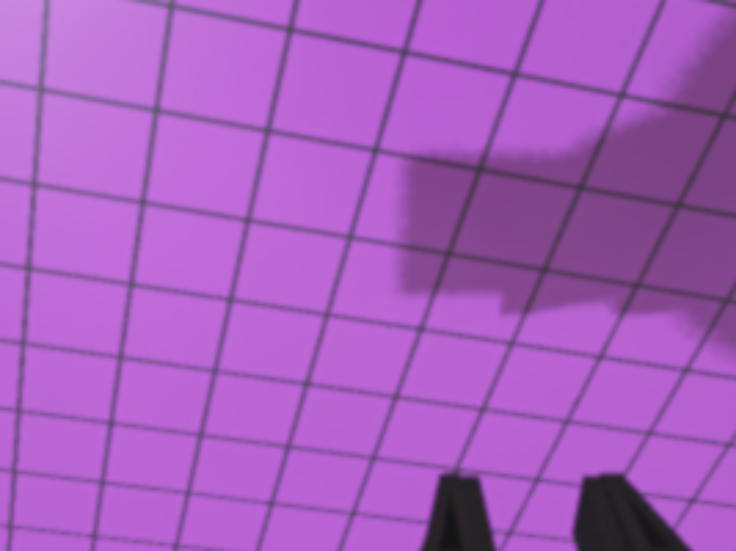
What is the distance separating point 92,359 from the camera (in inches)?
5.63

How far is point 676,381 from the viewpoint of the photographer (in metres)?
0.153

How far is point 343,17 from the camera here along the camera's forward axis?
4.39 inches

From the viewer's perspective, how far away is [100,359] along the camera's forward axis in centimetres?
14.3
